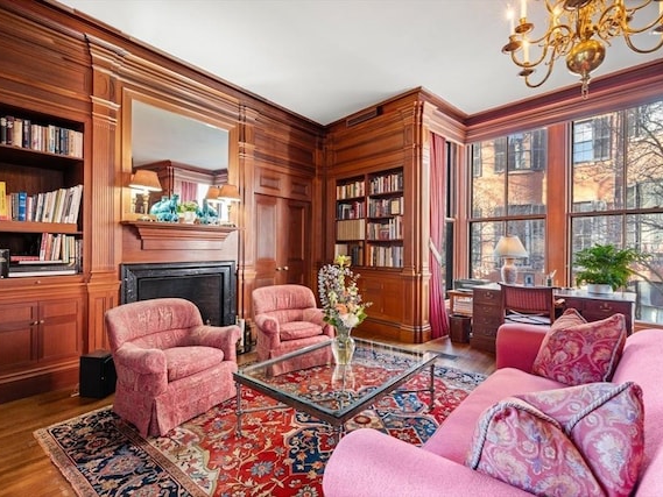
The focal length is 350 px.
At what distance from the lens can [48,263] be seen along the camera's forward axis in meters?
3.01

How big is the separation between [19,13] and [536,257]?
595 cm

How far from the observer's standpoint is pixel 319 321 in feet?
11.9

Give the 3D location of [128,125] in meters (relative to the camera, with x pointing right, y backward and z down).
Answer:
(-1.97, -3.42, -1.20)

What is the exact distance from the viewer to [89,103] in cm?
317

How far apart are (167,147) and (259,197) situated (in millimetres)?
1307

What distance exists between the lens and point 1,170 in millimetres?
3026

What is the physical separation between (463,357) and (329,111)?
3.65 metres

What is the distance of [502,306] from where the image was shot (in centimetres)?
387

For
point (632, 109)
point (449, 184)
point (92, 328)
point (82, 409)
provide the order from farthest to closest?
point (449, 184) > point (632, 109) > point (92, 328) > point (82, 409)

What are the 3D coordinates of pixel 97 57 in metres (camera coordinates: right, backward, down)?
(-2.10, -3.16, -1.72)

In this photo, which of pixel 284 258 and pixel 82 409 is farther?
pixel 284 258

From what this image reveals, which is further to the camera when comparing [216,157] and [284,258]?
[284,258]

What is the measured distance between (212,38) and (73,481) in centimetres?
345

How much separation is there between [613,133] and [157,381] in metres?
5.44

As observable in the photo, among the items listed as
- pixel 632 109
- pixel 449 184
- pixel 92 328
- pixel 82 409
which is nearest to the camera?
pixel 82 409

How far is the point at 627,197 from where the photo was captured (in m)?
4.03

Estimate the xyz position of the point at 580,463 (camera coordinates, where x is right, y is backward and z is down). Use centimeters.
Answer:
(60, -81, 52)

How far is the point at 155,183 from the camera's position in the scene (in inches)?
135

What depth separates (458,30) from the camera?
3.03m

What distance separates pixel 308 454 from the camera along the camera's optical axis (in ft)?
6.67

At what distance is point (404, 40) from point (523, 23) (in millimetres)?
1464

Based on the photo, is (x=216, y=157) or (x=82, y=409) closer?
(x=82, y=409)
